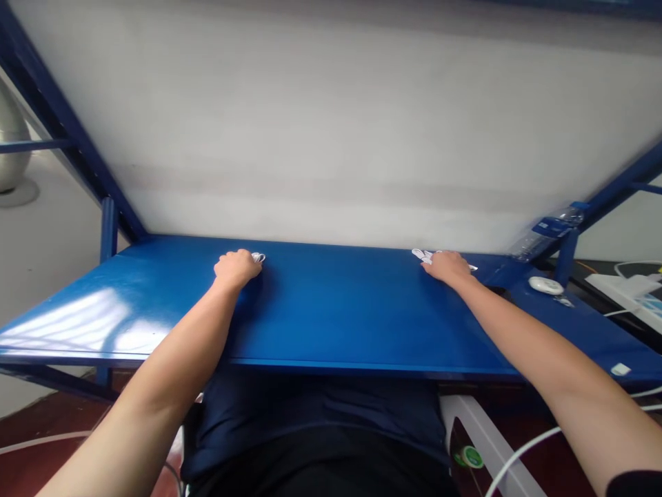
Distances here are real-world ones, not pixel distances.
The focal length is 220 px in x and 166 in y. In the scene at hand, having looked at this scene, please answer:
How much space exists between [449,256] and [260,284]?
43.3 centimetres

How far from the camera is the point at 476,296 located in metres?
0.413

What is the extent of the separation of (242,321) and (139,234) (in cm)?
46.7

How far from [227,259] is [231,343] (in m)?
0.209

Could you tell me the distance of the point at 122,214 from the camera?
54.4 cm

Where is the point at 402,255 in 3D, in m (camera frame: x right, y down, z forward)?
(0.194, 0.027, 0.618)

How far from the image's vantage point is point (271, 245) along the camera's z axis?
0.624 metres

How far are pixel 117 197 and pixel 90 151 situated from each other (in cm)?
13.2

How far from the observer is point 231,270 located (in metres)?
0.402

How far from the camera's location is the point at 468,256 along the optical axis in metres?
0.686

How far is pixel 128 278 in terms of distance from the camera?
18.41 inches

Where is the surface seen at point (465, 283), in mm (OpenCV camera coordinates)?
(259, 89, 445)

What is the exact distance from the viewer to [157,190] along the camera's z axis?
0.501 metres

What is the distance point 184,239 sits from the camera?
62.4 centimetres

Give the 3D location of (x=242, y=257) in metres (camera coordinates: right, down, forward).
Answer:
(-0.180, 0.023, 0.438)

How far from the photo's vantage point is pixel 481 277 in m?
0.728
